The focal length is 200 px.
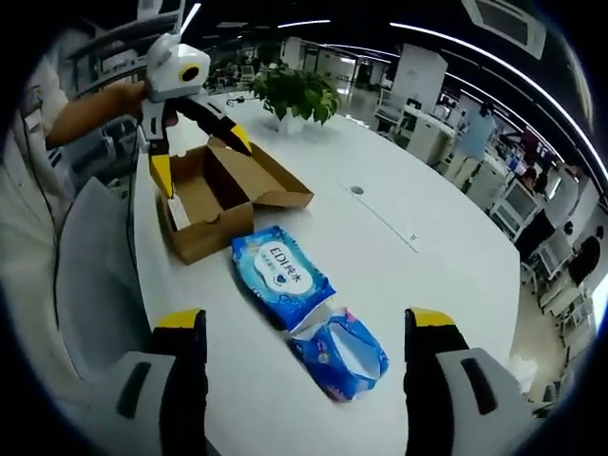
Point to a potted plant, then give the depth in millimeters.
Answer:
[296,95], 641 millimeters

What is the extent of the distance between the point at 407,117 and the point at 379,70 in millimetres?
3168

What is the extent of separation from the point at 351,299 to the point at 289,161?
18.73 inches

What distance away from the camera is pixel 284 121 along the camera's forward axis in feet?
2.469

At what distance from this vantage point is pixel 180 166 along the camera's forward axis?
1.501 feet

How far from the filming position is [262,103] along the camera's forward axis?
1.192 metres

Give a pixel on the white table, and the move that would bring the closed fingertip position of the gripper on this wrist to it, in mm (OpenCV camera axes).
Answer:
(427,257), offset (296, 28, 301)

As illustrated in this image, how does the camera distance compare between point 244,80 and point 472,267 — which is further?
point 244,80

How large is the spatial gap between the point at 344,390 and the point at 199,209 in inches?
18.12

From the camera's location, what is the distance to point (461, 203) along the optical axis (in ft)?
2.153

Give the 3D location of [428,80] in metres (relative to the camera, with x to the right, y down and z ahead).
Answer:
(3.191, -3.720, 3.393)

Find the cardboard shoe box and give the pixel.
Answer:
(212, 198)

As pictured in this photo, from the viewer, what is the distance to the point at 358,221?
480mm

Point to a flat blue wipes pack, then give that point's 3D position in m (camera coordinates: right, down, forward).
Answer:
(281, 275), at (-0.037, 0.079, 0.308)

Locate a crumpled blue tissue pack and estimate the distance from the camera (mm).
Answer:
(341,353), 219 mm

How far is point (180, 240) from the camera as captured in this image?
284mm

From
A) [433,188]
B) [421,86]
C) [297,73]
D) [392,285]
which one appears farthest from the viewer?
[421,86]

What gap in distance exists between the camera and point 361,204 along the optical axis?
52.9 centimetres

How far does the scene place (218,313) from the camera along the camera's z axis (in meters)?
0.283

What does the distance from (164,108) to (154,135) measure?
1.76 inches

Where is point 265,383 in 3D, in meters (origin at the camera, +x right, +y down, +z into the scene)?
(-0.057, 0.231, 0.220)

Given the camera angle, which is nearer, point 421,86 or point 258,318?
point 258,318
